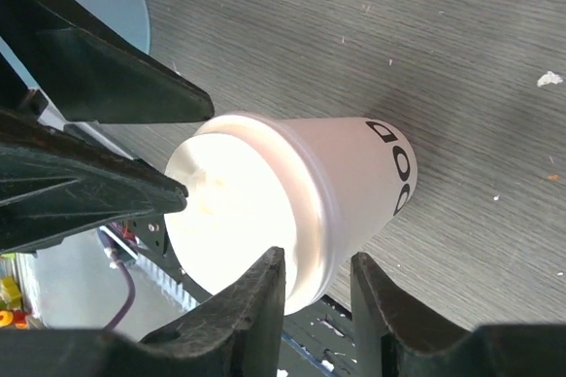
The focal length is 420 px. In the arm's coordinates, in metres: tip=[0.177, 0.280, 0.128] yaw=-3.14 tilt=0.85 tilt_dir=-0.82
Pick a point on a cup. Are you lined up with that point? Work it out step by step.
Cup: at (300, 185)
Spot straight below the gripper: (328, 252)
Gap right in the image ~ -0.011 m
Gap up in the image ~ 0.024 m
Image right, in the arm's axes = (cos(yaw), sin(yaw)) = (cos(-3.14), sin(-3.14)) = (-1.000, -0.002)
Image up, in the arm's axes = (-sin(yaw), cos(yaw)) = (0.002, -1.000)
Move = gap right * image right + gap up * image up = -0.011 * (-1.000, -0.002) + 0.024 * (0.002, -1.000) = (0.011, -0.024) m
Goal = tip + move = (0.177, 0.280) + (0.011, -0.024) = (0.188, 0.256) m
Distance to move = sqrt(0.011**2 + (-0.024)**2) = 0.026 m
Lined up (within 0.02 m)? 0.026 >= 0.02, so no
